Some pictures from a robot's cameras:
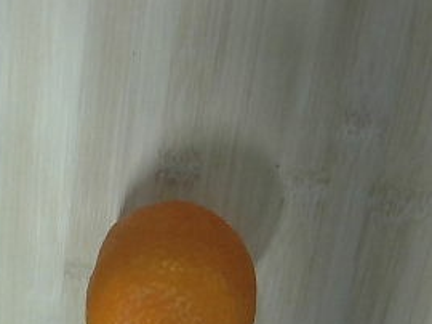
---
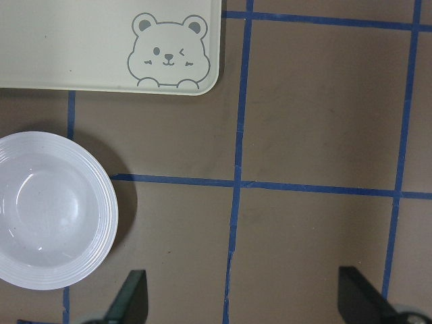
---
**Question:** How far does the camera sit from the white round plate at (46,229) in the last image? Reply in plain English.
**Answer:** Looks like 45.6 cm.

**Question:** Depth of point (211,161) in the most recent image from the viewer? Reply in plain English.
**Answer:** The camera is 45.4 cm from point (211,161) in the most recent image.

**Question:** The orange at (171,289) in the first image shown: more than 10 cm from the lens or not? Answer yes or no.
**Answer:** Yes

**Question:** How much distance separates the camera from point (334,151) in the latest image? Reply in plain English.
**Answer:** Estimated at 45.3 cm.

